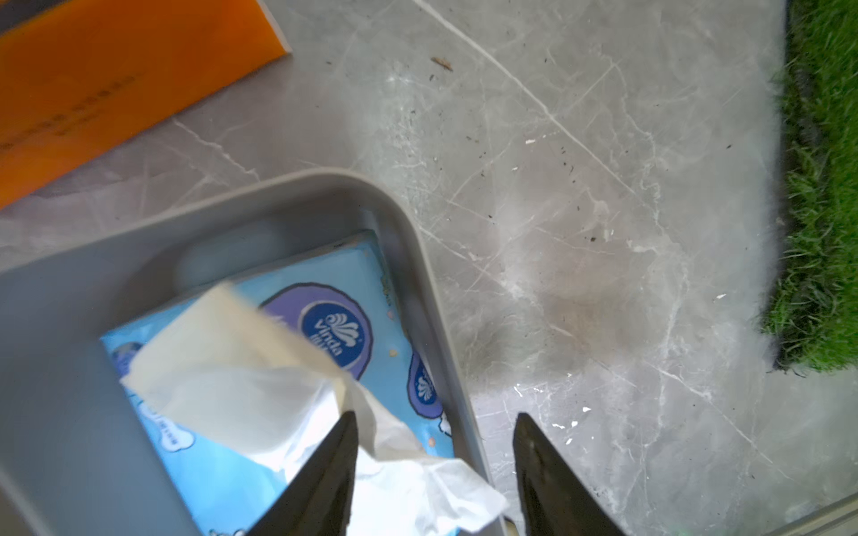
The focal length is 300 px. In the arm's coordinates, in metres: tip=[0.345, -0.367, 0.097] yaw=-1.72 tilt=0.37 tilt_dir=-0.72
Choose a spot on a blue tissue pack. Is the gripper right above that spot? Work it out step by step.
Blue tissue pack: at (325, 334)
Where the gripper would land: (401, 327)
Error right in the picture: about -0.036 m
Error up in the picture: about 0.021 m (as if seen from straight overhead; perspective puts the point's pixel below the landing spot)
Picture right, in the arm's axes = (cos(yaw), sin(yaw)) = (cos(-1.72), sin(-1.72)) = (-0.149, -0.989)
Picture up, in the arm's axes = (-sin(yaw), cos(yaw)) = (0.989, -0.149)
Move = error right * picture right + error up * picture up = -0.036 * (-0.149, -0.989) + 0.021 * (0.989, -0.149) = (0.026, 0.032) m
Goal = tip + move = (0.345, -0.367) + (0.026, 0.032) = (0.371, -0.335) m
Distance to move = sqrt(0.026^2 + 0.032^2) = 0.041 m
Lined up (within 0.02 m)? 0.041 >= 0.02, so no
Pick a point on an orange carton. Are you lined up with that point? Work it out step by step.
Orange carton: at (93, 83)
Where the gripper would land: (401, 327)
Error right in the picture: about -0.102 m
Error up in the picture: about 0.103 m
Picture right, in the arm's axes = (cos(yaw), sin(yaw)) = (cos(-1.72), sin(-1.72)) = (-0.149, -0.989)
Picture up, in the arm's axes = (-sin(yaw), cos(yaw)) = (0.989, -0.149)
Move = error right * picture right + error up * picture up = -0.102 * (-0.149, -0.989) + 0.103 * (0.989, -0.149) = (0.117, 0.086) m
Goal = tip + move = (0.345, -0.367) + (0.117, 0.086) = (0.462, -0.281) m
Distance to move = sqrt(0.117^2 + 0.086^2) = 0.145 m
Lined up (within 0.02 m)? 0.145 >= 0.02, so no
